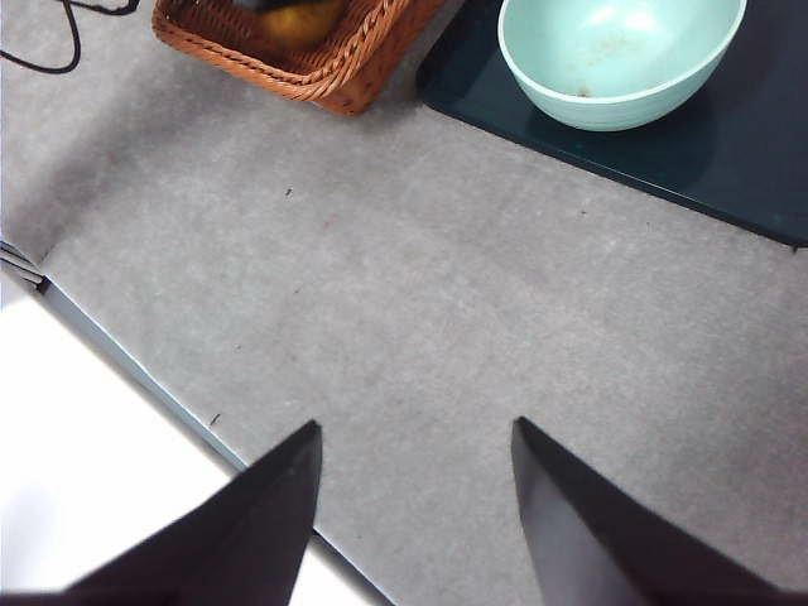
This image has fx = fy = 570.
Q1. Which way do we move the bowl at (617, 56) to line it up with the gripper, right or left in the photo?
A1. left

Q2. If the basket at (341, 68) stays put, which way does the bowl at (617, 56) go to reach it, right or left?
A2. left

